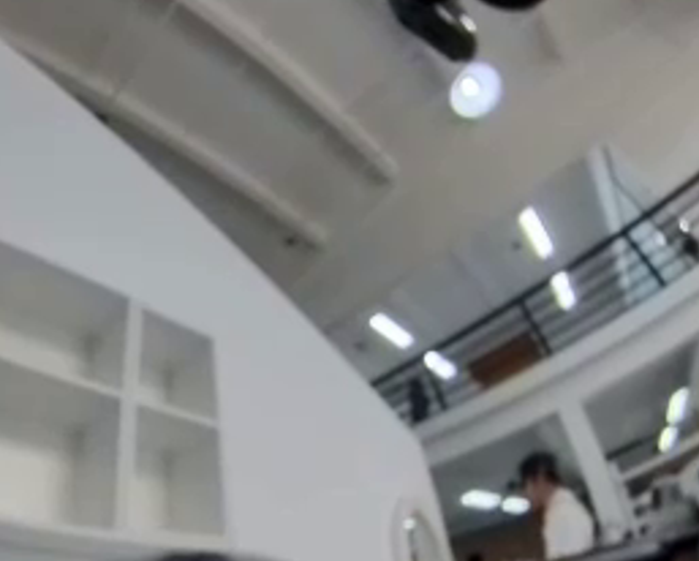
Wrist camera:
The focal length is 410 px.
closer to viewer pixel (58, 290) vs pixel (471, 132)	pixel (58, 290)
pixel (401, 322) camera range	7.12 metres
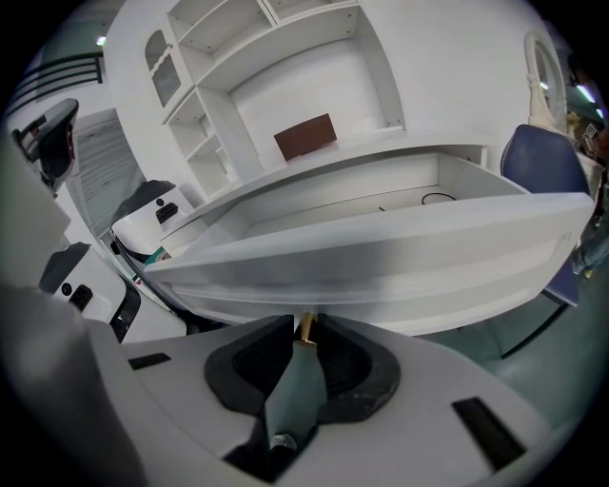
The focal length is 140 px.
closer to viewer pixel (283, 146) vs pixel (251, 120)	pixel (283, 146)
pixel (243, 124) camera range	0.60 metres
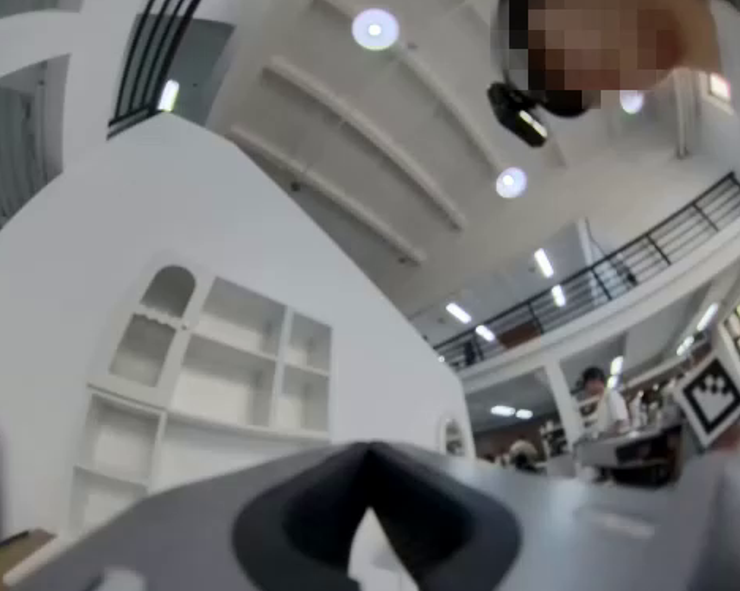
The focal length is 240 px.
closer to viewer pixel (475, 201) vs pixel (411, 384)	pixel (411, 384)
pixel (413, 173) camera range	4.80 metres
